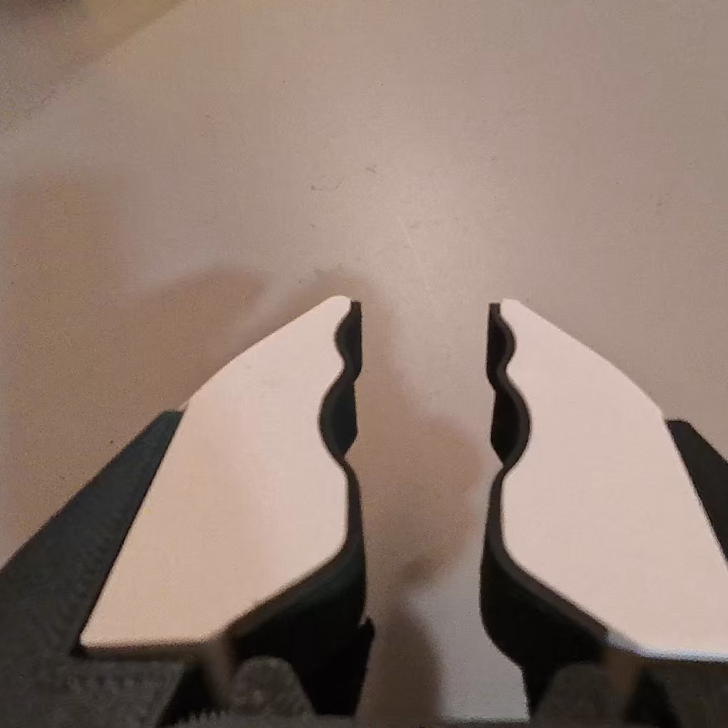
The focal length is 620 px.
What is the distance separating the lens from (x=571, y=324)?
193 millimetres

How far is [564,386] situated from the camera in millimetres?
99

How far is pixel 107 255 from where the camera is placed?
25.3 cm

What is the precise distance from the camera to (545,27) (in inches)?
10.59

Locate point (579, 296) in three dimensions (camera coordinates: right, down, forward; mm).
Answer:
(72, -23, 198)

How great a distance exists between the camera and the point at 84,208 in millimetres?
271

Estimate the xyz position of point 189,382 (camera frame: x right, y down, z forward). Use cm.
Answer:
(-5.6, 0.5, 21.5)

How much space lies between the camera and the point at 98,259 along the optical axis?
25.4 centimetres

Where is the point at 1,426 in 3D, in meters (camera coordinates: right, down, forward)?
(-0.118, 0.020, 0.223)

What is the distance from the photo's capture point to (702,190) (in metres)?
0.207

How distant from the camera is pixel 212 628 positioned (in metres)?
0.068

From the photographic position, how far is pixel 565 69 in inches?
9.93
